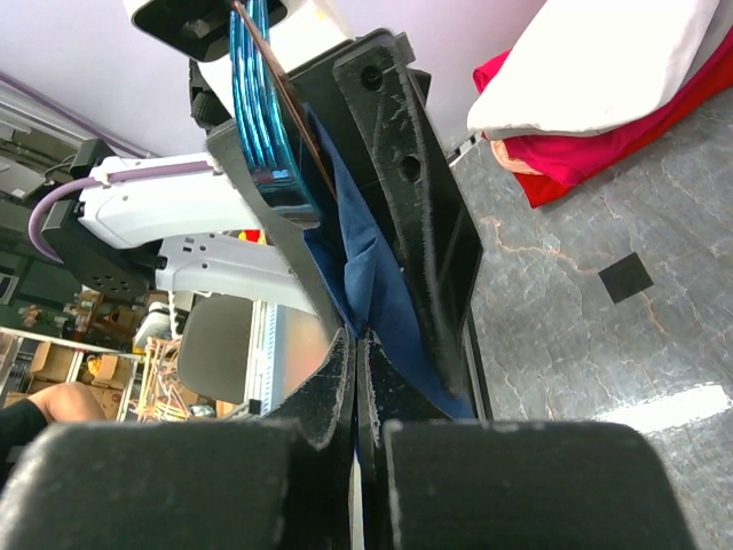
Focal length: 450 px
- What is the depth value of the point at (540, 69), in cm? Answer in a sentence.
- From the lens, the point at (540, 69) is about 45 centimeters away.
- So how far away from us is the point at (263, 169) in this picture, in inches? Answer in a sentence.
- The point at (263, 169) has a depth from the camera of 5 inches.
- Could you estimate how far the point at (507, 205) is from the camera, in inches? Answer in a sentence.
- The distance from the camera to the point at (507, 205) is 22 inches.
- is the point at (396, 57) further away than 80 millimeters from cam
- yes
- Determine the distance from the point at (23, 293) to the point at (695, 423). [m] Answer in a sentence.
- A string stretched from the point at (23, 293) to the point at (695, 423) would measure 5.06 meters.
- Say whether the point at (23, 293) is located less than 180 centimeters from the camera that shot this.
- no
